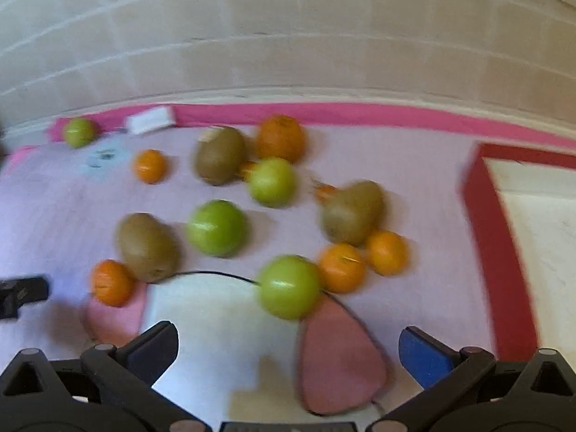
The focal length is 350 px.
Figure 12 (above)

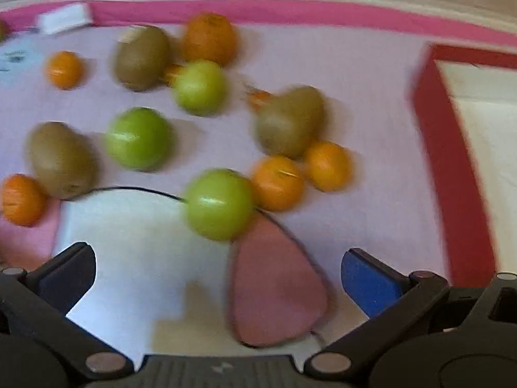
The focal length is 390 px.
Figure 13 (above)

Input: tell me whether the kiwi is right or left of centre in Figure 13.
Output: left
